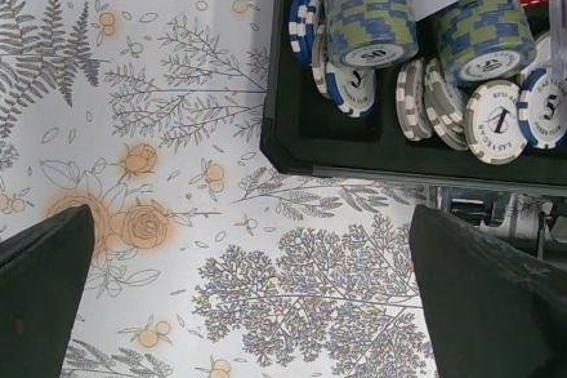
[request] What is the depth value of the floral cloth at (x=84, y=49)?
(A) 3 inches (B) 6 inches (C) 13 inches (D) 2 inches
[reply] C
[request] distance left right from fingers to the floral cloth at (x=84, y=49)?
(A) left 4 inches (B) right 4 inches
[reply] A
